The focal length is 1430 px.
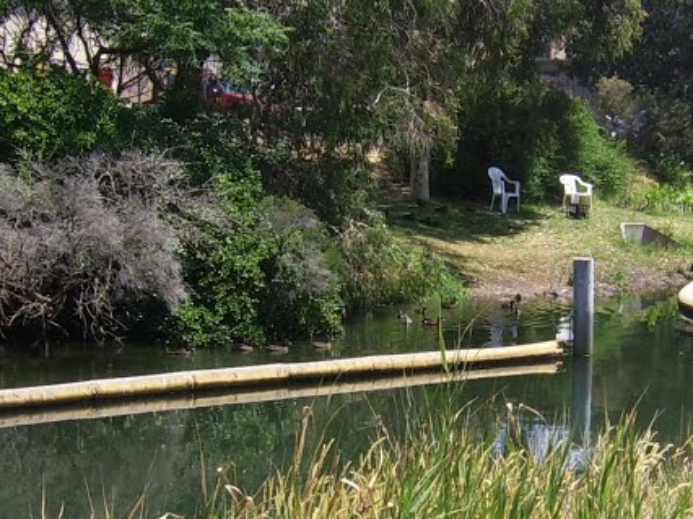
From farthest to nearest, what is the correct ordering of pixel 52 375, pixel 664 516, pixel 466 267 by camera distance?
pixel 466 267
pixel 52 375
pixel 664 516

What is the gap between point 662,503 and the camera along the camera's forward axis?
5.69 m

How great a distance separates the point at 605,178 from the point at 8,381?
1767cm

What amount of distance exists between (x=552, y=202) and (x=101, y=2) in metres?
13.2

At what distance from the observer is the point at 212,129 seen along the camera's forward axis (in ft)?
60.4

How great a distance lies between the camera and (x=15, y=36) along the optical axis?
62.5ft

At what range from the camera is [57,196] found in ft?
52.1

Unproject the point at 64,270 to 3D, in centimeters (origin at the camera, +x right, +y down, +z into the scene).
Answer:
(-306, 13, 1588)

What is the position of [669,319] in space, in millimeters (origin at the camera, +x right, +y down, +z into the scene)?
(4499, 838, 19707)

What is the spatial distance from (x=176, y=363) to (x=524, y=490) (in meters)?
10.4

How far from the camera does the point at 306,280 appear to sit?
16.9m

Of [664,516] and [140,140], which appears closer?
[664,516]

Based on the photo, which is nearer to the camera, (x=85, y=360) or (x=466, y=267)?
(x=85, y=360)

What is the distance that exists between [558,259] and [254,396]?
10865 millimetres

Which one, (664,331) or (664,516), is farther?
(664,331)

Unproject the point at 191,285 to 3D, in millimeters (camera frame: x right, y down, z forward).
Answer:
(-1783, 303, 16708)

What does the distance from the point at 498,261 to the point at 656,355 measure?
673 centimetres

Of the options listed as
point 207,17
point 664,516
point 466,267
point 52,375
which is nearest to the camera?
point 664,516

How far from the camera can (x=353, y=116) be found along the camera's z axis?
20.3m

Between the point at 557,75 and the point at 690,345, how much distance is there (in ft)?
59.7

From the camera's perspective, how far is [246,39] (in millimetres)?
17841

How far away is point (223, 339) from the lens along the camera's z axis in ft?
54.4

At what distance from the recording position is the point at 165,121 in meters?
17.9
